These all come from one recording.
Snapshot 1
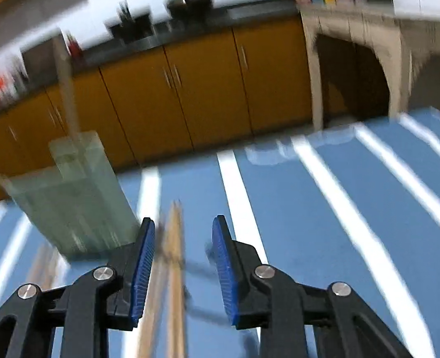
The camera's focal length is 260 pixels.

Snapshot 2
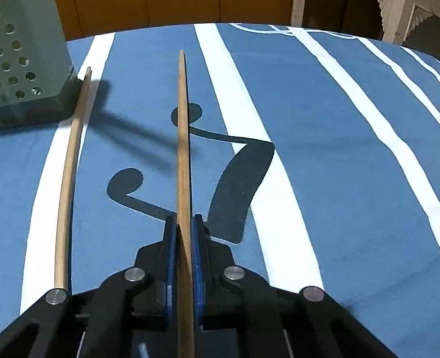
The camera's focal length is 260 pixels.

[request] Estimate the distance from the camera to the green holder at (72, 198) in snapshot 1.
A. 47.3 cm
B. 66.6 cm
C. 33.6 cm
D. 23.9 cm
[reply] D.
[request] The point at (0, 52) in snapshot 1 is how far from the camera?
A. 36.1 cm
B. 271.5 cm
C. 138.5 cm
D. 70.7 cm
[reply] C.
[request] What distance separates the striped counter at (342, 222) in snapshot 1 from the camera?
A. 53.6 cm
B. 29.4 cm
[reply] B.
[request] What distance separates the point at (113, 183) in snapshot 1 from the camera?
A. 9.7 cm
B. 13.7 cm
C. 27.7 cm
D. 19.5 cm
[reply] C.
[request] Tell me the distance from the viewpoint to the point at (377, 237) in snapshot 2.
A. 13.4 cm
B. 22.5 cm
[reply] A.
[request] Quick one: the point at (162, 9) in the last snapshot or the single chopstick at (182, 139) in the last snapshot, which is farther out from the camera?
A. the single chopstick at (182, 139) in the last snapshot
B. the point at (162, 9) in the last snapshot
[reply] B.
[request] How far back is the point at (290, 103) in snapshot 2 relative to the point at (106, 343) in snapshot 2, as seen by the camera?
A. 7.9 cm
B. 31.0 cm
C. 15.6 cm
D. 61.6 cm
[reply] C.
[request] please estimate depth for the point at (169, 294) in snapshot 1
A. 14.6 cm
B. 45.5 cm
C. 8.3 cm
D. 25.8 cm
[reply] D.
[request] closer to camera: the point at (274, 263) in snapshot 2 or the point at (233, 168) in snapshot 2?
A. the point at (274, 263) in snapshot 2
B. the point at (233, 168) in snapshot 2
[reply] A.
